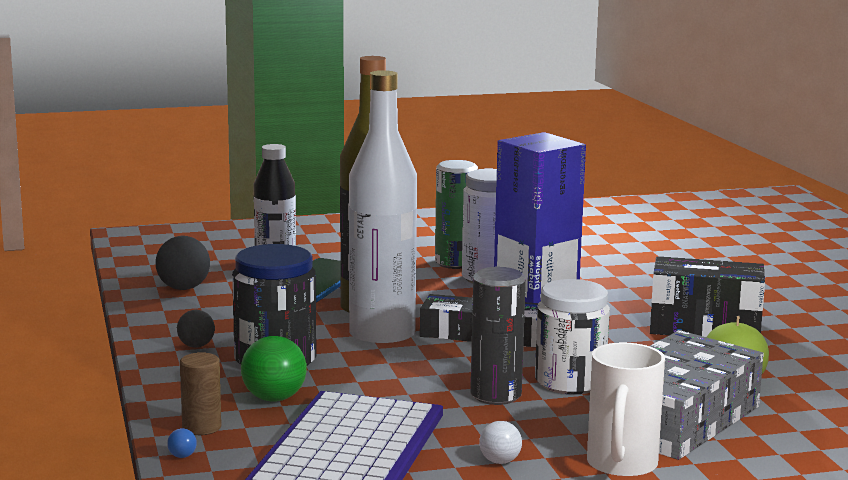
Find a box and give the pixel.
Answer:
(705,295)

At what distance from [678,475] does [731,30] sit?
435.6cm

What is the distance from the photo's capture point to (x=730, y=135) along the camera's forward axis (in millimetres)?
5640

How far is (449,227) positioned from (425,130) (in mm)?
3808

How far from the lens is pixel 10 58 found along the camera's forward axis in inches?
162.66

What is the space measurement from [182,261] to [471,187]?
364 millimetres

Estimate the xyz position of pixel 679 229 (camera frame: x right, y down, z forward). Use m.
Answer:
(0.361, -0.015, 2.164)

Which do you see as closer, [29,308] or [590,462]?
[590,462]

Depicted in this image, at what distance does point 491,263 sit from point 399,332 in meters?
0.22

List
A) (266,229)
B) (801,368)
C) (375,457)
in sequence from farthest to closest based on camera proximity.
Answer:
1. (266,229)
2. (801,368)
3. (375,457)

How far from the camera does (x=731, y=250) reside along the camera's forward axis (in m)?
2.07

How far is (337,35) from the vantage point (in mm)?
2741

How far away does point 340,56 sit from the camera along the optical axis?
2.75 metres

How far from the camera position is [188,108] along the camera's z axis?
6.05m

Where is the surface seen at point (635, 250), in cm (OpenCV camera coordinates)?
(28.6, 1.4, 206.8)

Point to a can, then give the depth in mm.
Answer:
[497, 335], 1539 mm

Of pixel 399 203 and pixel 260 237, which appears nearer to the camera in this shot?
pixel 399 203

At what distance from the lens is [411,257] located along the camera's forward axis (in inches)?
67.60

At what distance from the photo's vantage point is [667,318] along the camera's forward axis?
1.76 metres
